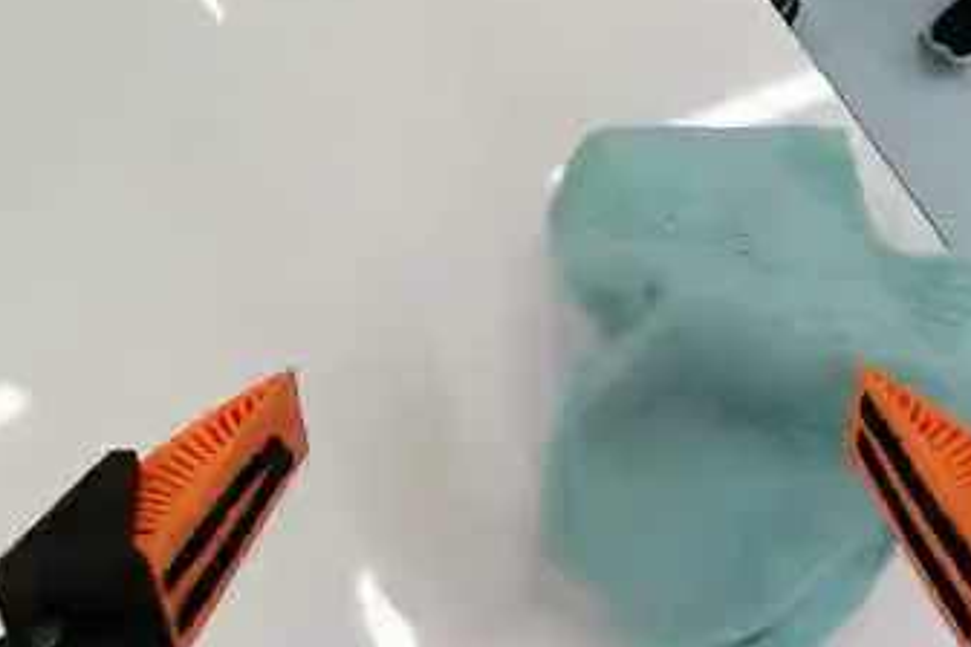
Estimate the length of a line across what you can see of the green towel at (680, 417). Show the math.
Real size ≈ 18.1 cm
Edges: (554, 555), (865, 217)
Size in the image = √((865 − 554)² + (555 − 217)²) = 459 px
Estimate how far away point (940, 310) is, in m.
0.242
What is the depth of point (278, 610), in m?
0.259
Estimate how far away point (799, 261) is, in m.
0.256
